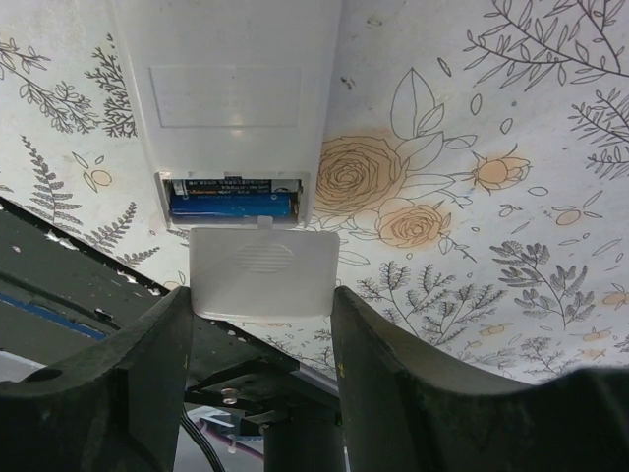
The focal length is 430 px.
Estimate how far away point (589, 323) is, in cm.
24.7
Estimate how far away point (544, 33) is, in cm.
11.7
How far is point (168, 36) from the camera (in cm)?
9.8
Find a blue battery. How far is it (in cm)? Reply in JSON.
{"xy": [238, 206], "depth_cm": 14.9}
